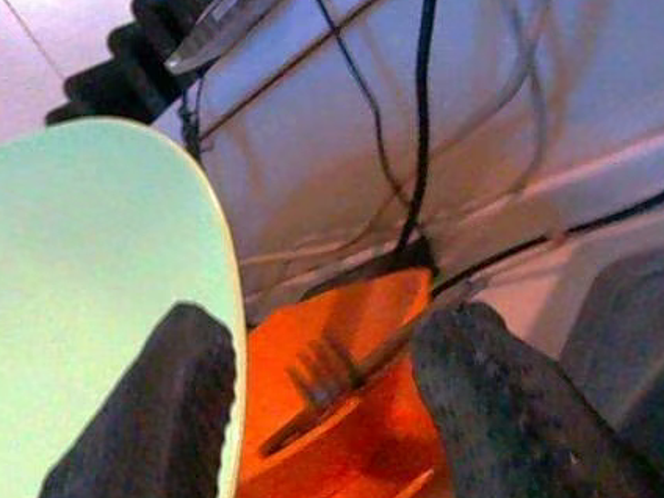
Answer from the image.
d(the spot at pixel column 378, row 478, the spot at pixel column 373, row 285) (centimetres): 11.3
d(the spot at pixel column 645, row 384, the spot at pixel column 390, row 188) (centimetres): 23.0
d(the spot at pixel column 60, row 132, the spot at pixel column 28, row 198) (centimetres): 2.3
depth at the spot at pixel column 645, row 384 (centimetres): 26.3
